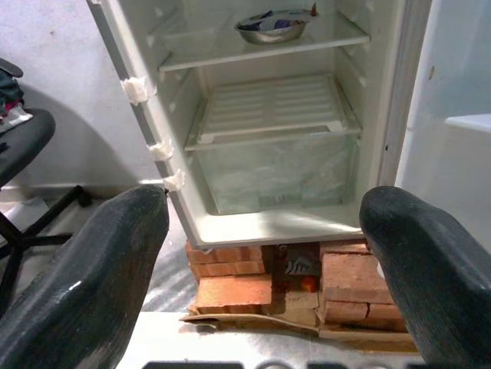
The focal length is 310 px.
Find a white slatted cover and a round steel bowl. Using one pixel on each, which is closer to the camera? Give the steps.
White slatted cover: pixel (268, 107), depth ≈ 74.0 cm
Round steel bowl: pixel (271, 27), depth ≈ 57.8 cm
Comparison: 57.8 < 74.0
Answer: round steel bowl
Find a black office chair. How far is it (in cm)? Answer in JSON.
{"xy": [22, 146], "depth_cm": 88.1}
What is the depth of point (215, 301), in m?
0.862
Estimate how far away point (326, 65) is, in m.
0.828
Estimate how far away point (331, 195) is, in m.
0.800
